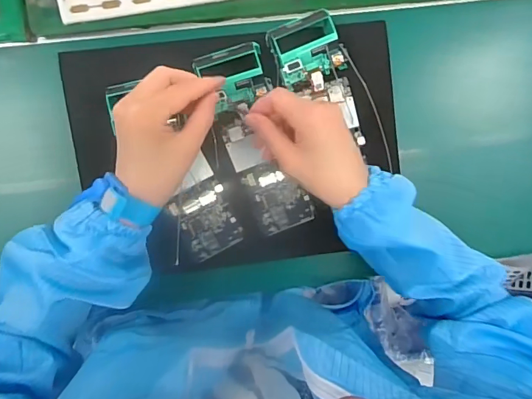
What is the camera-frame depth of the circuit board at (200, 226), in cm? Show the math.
Opposite edges: (174, 262), (243, 231)
Physical size across the line of sight ≈ 8.4 cm
Size in pixels = √((243 − 174)² + (262 − 231)²) = 76 px
Focal length ≈ 420 px
Depth = focal length × physical size ÷ size in pixels = 420 × 8.4 ÷ 76 = 46.4 cm
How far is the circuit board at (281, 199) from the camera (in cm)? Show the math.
Opposite edges: (263, 162), (289, 229)
Physical size across the line of sight ≈ 8.0 cm
Size in pixels = √((289 − 263)² + (229 − 162)²) = 72 px
Depth = focal length × physical size ÷ size in pixels = 420 × 8.0 ÷ 72 = 46.7 cm
